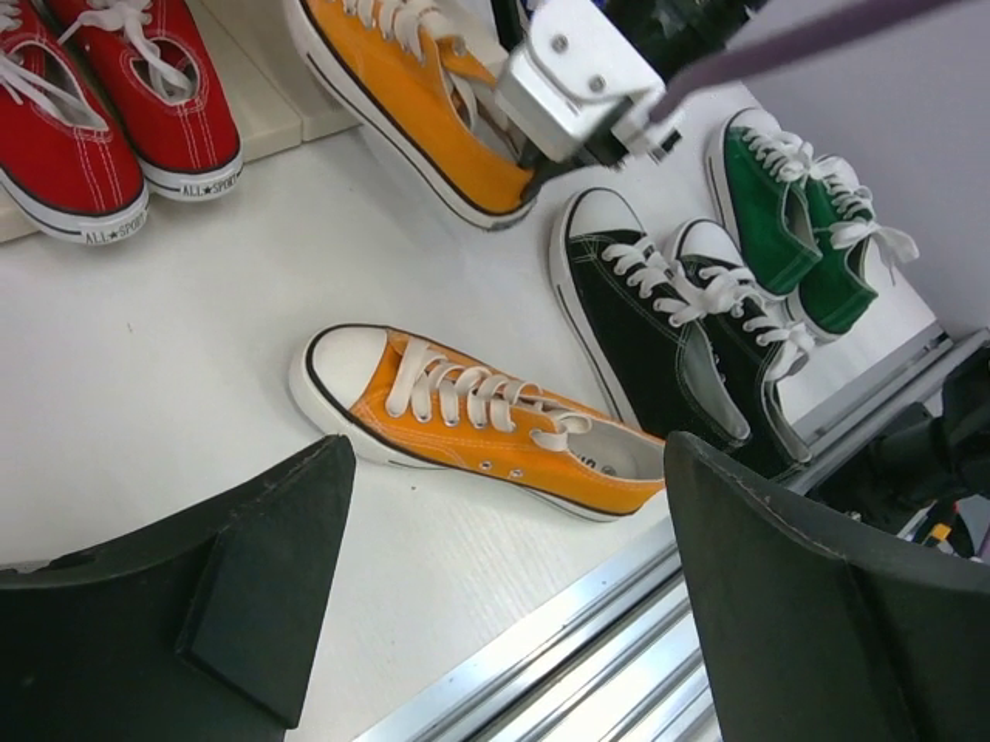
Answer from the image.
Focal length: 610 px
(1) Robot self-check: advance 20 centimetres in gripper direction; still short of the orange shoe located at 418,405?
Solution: no
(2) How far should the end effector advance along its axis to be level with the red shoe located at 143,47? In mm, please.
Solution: 299 millimetres
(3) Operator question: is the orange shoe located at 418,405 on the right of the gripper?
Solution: no
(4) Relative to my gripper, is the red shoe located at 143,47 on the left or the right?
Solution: left
